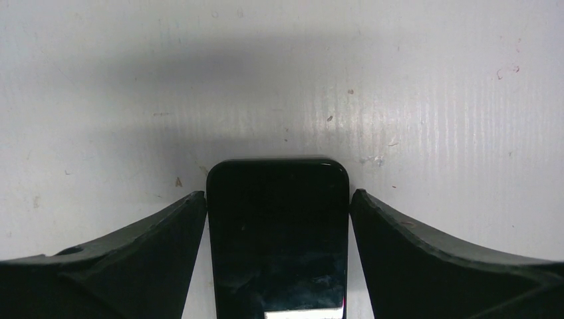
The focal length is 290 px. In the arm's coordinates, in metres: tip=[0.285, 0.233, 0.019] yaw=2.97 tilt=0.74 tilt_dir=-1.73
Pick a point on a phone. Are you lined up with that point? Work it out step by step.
Phone: pixel (279, 199)
Spot straight below the gripper: (279, 196)
Gap right in the picture ≈ -0.001 m
Gap up in the picture ≈ -0.002 m
Picture right, in the arm's axes = (cos(yaw), sin(yaw)) = (cos(2.97), sin(2.97)) = (-0.985, 0.171)
Picture up, in the arm's axes = (-sin(yaw), cos(yaw)) = (-0.171, -0.985)
Move = gap right × picture right + gap up × picture up = -0.001 × (-0.985, 0.171) + (-0.002) × (-0.171, -0.985) = (0.001, 0.002) m
New position = tip + move = (0.285, 0.233) + (0.001, 0.002) = (0.286, 0.235) m
Distance to move = √(0.001² + 0.002²) = 0.002 m
Lined up (within 0.02 m)? 0.002 < 0.02, so yes
